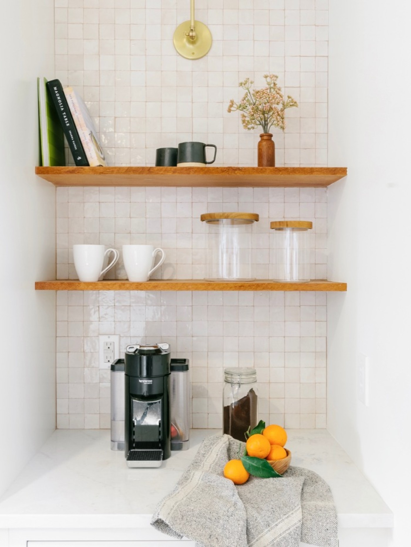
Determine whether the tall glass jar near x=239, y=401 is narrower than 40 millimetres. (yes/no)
no

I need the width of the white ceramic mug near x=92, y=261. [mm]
That'd be about 104 millimetres.

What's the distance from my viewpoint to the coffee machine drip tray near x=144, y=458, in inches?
It's roughly 81.6 inches from the lens.

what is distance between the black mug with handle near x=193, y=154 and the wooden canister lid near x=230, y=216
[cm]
About 20.6 centimetres.

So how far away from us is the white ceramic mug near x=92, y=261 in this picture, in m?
It's about 2.178 metres away.

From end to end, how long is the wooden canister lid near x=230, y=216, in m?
Maybe 0.169 metres.

